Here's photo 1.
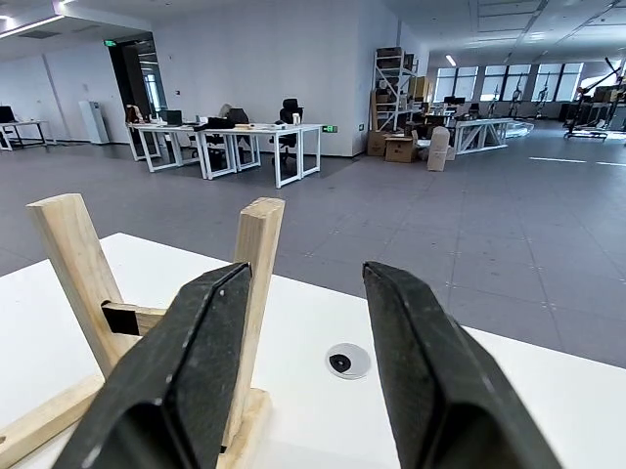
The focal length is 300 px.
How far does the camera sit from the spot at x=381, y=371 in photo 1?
0.085 m
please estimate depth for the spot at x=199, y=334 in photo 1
0.063 m
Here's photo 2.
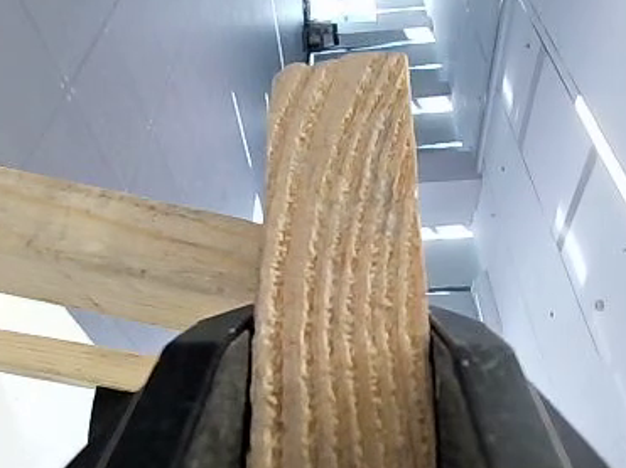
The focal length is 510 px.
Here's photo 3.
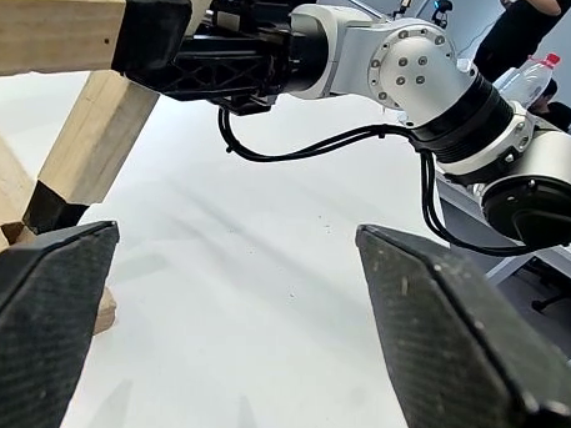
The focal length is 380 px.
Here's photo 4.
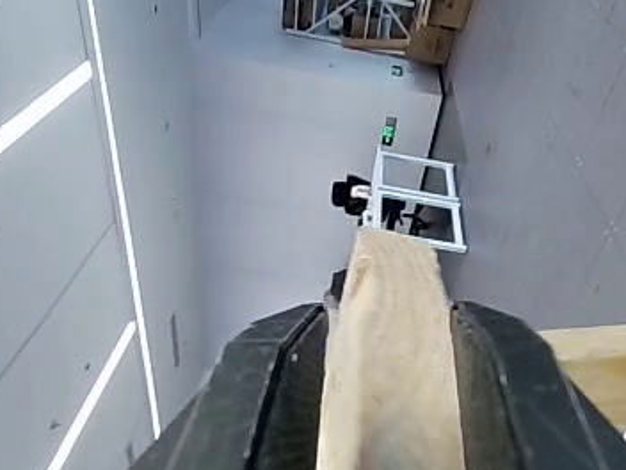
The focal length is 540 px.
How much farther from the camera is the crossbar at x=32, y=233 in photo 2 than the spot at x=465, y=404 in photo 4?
0.027 m
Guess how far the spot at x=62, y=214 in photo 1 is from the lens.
0.237 m
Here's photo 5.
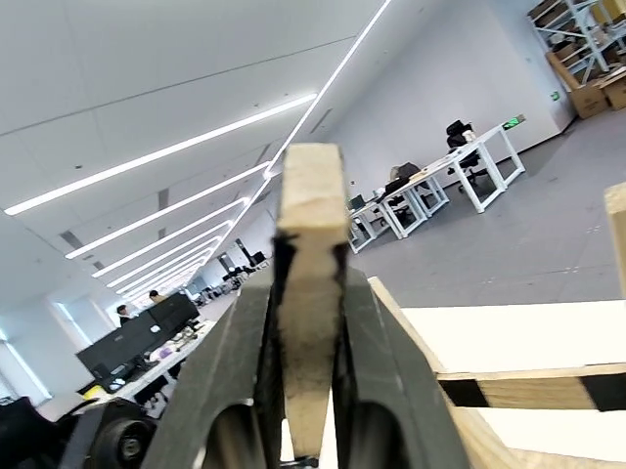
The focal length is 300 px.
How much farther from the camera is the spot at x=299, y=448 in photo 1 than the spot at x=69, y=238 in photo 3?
0.215 m
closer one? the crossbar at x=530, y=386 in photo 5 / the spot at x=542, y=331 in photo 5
the crossbar at x=530, y=386 in photo 5
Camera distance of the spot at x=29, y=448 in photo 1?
0.276 m
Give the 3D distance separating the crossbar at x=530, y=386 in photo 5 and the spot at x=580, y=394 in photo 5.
0.027 m
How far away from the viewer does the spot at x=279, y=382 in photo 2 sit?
0.072 m
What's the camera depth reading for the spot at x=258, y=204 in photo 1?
0.154 m
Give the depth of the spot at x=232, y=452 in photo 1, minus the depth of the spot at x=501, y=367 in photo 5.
-0.144 m
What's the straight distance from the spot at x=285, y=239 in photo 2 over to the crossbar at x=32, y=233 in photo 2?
0.059 m
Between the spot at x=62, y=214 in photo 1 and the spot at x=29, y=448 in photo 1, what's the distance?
0.234 m
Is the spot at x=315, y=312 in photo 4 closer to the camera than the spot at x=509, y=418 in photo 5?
yes
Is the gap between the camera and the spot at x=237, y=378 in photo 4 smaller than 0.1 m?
yes
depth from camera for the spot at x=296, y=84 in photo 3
0.248 m
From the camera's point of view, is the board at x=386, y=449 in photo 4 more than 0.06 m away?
yes
